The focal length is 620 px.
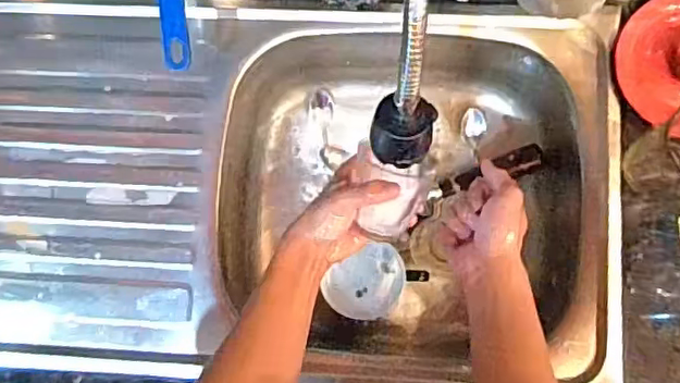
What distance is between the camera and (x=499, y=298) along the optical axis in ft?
1.720

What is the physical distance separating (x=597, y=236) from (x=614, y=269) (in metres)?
0.035

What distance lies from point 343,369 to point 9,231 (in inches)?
14.76

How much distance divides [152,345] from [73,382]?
0.308ft

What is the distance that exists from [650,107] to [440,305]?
309 millimetres

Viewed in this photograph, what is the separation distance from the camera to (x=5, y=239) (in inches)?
25.41

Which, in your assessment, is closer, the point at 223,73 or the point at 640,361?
the point at 640,361

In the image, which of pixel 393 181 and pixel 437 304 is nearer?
pixel 393 181

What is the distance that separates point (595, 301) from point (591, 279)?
22mm

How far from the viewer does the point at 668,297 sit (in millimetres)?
614

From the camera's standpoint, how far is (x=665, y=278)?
61.2cm

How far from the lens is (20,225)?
64.5 cm

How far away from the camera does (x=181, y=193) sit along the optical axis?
652mm

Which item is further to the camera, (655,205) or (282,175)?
(282,175)

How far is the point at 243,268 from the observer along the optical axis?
0.703 m

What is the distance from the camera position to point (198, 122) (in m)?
0.664

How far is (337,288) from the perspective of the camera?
69.6cm

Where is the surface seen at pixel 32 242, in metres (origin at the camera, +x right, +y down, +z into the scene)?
(-0.320, 0.053, 0.643)

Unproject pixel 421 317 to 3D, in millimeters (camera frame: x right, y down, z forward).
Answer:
(96, 149, 731)

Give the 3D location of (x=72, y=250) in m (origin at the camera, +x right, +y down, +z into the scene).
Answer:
(-0.276, 0.062, 0.638)

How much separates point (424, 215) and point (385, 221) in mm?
204

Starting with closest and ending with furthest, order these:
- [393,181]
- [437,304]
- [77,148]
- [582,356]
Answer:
[393,181] → [582,356] → [77,148] → [437,304]

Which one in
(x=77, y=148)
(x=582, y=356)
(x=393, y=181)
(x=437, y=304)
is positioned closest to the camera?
(x=393, y=181)
